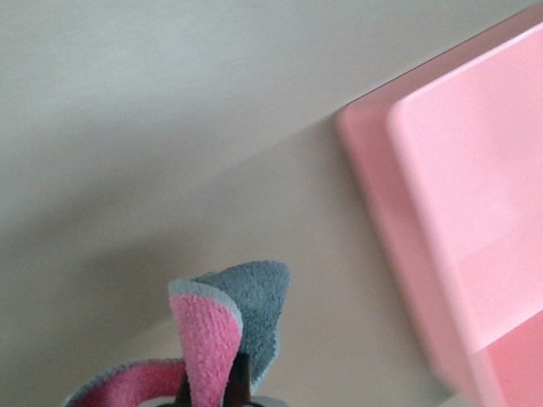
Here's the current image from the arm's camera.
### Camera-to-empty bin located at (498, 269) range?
0.457 m

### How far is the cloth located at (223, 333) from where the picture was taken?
0.147 m

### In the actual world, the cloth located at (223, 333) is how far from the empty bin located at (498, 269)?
0.397 m

